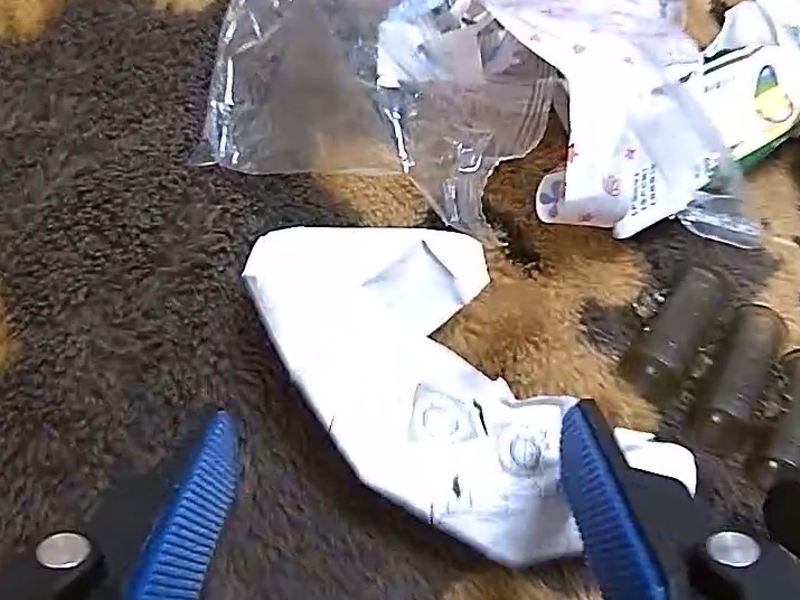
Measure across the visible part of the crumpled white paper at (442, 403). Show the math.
Actual size ≈ 7.9 cm
Opposite edges: (333, 227), (541, 563)
Size in pixels = sqrt((541 - 333)^2 + (563 - 227)^2) = 395 px
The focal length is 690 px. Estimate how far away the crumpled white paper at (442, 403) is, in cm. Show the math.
Distance from the camera = focal length * actual size / size in pixels = 690 * 7.9 / 395 = 13.8 cm
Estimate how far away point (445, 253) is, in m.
0.147
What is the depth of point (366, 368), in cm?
12.7
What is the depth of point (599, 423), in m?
0.106
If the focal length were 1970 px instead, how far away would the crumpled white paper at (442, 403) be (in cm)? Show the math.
Distance from the camera = focal length * actual size / size in pixels = 1970 * 7.9 / 395 = 39.4 cm
